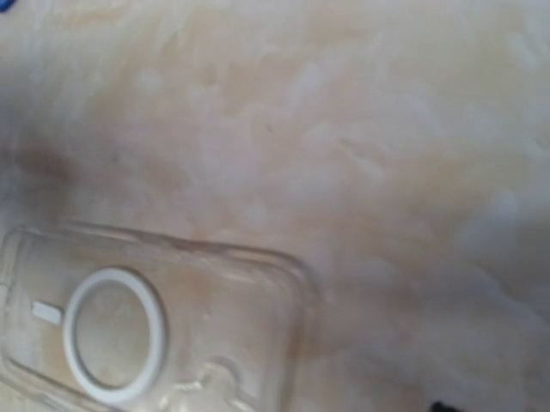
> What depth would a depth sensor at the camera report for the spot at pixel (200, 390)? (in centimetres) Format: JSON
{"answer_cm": 15.0}
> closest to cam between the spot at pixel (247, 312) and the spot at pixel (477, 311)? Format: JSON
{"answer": "spot at pixel (477, 311)"}
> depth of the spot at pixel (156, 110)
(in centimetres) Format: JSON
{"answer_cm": 18.4}
